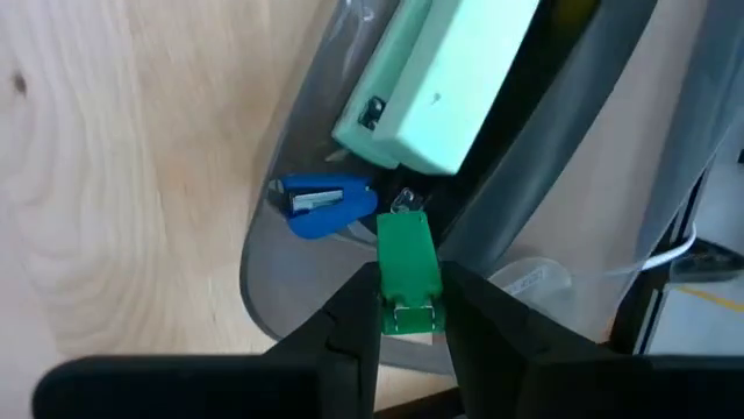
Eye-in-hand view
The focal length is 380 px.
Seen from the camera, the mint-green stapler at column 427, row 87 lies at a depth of 117 millimeters.
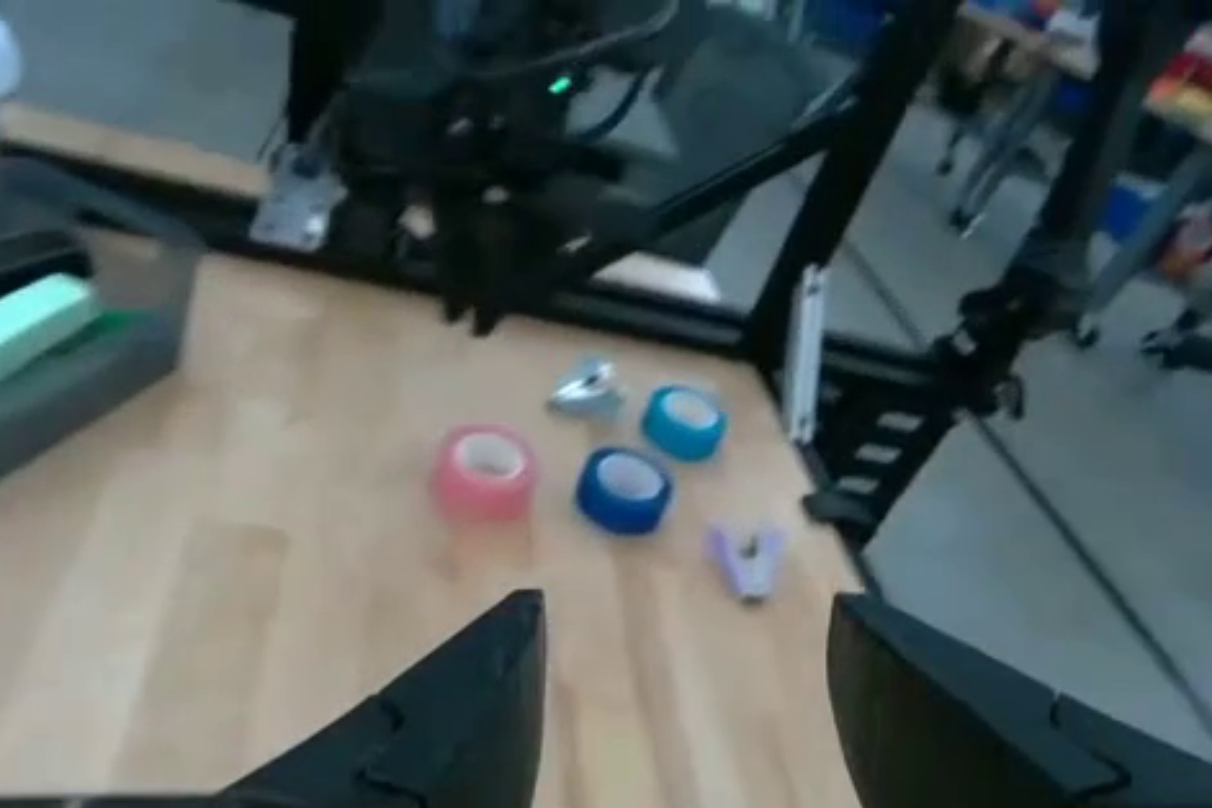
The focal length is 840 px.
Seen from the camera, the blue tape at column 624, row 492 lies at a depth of 528 millimeters.
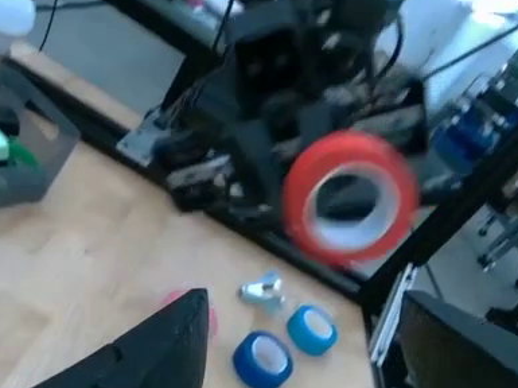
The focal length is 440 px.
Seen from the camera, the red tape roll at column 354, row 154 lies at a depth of 197 millimeters.
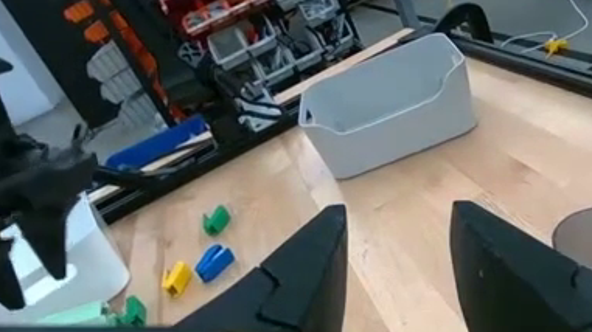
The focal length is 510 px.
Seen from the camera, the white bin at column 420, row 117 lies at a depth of 542 millimeters.
